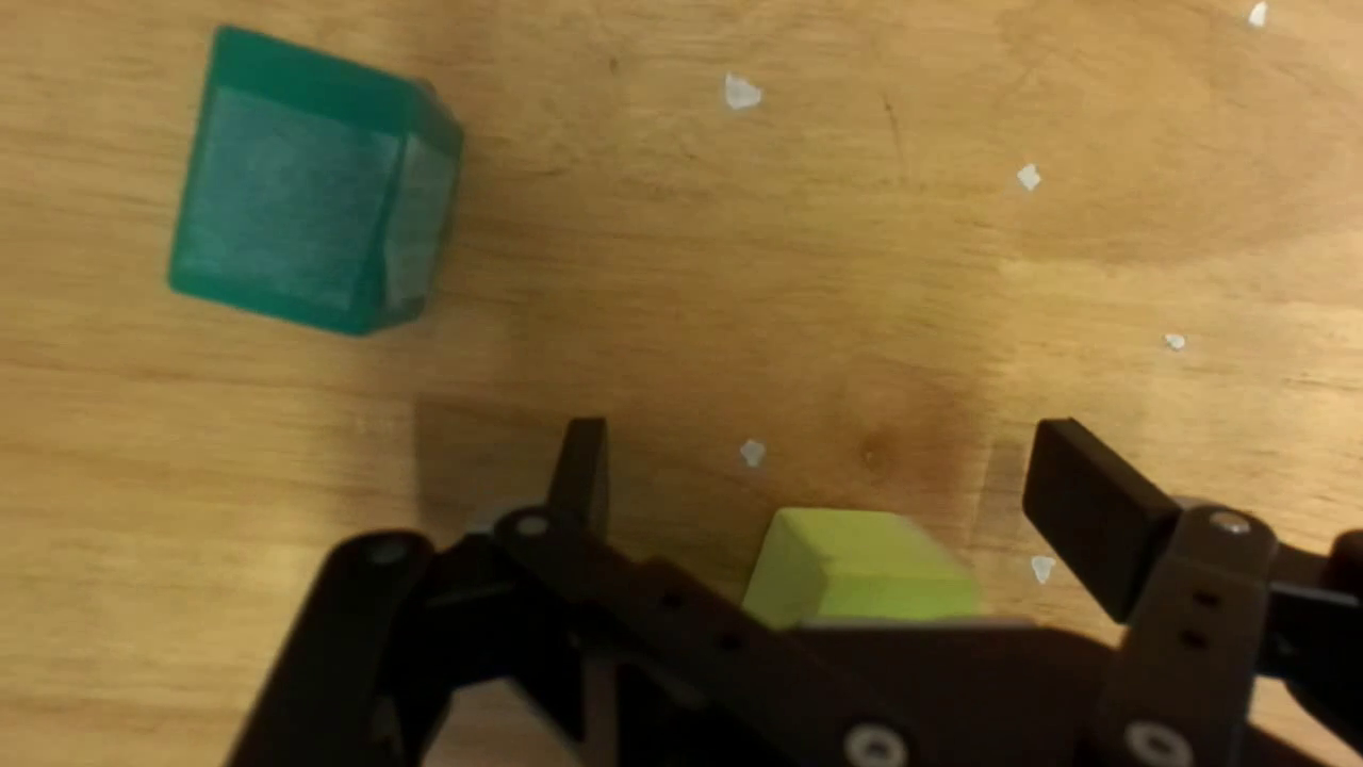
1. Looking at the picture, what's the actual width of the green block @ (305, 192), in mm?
43 mm.
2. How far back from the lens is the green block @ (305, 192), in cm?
11.4 cm.
